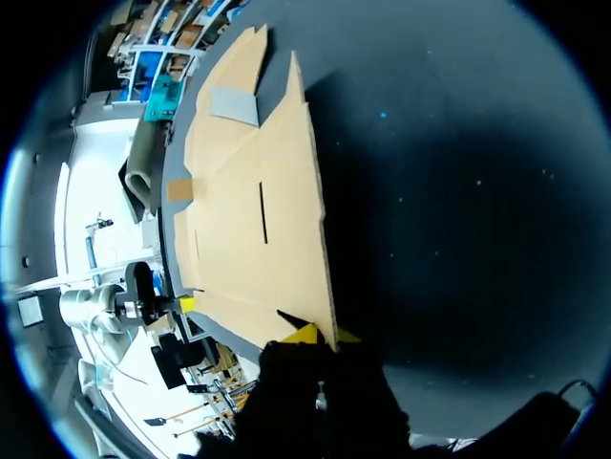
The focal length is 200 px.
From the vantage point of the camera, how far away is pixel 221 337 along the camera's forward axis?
0.257m

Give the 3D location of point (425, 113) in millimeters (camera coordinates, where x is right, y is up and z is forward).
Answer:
(44, 55, 61)

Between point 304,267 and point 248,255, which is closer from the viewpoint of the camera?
point 304,267

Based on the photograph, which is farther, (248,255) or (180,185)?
(180,185)

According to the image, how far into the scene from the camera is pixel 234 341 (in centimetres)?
22.2

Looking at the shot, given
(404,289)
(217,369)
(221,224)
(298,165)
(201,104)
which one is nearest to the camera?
(404,289)

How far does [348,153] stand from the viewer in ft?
0.289

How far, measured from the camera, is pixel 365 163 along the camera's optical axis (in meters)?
0.084

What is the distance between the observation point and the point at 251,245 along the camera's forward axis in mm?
145

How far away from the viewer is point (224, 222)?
176 mm

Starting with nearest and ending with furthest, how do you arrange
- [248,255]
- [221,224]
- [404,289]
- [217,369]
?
1. [404,289]
2. [248,255]
3. [221,224]
4. [217,369]

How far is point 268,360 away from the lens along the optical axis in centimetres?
6.6

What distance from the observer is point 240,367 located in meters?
2.478

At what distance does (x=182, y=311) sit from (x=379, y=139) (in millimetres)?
351

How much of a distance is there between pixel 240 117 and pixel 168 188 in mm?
195

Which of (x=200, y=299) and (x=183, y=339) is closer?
(x=200, y=299)

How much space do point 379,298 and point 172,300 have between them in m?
0.332

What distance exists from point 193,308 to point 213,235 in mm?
174

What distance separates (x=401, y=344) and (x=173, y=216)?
1.756ft

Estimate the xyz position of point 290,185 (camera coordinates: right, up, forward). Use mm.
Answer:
(-16, 33, 107)

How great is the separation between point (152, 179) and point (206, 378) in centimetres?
272.4

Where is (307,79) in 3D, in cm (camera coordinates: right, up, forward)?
(-0.7, 10.6, 9.6)

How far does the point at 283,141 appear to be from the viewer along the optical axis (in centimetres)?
10.7
